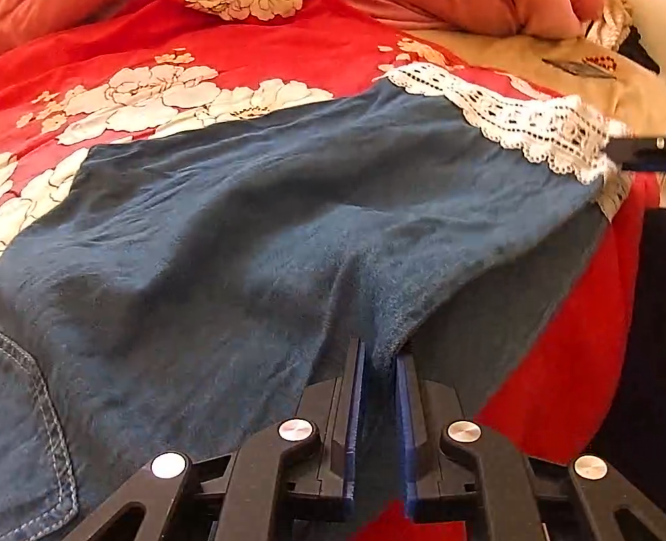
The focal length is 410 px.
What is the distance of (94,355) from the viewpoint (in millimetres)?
120

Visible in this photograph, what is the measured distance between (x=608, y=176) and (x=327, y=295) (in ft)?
0.667

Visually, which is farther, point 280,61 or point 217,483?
point 280,61

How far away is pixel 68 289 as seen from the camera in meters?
0.130

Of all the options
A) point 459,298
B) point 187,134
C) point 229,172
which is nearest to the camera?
point 459,298

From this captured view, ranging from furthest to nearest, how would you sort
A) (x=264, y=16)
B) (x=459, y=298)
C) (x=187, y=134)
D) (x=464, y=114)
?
(x=264, y=16) > (x=464, y=114) > (x=187, y=134) > (x=459, y=298)

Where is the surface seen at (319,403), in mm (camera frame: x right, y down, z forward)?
(-4, 32, 94)

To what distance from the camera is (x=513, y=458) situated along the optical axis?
0.218 feet

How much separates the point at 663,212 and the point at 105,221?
365mm

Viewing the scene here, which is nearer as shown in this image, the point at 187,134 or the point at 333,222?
the point at 333,222

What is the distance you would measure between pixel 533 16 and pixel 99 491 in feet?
2.567

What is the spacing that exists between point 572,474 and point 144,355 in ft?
0.421

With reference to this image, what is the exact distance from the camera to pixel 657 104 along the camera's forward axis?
48.1 centimetres

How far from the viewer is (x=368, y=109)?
27.6 cm

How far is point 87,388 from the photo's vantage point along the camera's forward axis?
11.2 centimetres

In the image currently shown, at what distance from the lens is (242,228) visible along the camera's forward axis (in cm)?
16.8

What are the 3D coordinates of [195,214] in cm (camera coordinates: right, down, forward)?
(-5.8, -2.3, 16.5)

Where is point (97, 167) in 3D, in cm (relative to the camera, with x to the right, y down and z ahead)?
(-13.4, -5.6, 19.8)

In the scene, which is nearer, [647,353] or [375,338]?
[375,338]

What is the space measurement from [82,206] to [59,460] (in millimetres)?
135

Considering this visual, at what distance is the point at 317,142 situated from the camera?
0.226m

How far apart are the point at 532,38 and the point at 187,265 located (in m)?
0.752

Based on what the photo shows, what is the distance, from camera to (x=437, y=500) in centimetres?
6.5
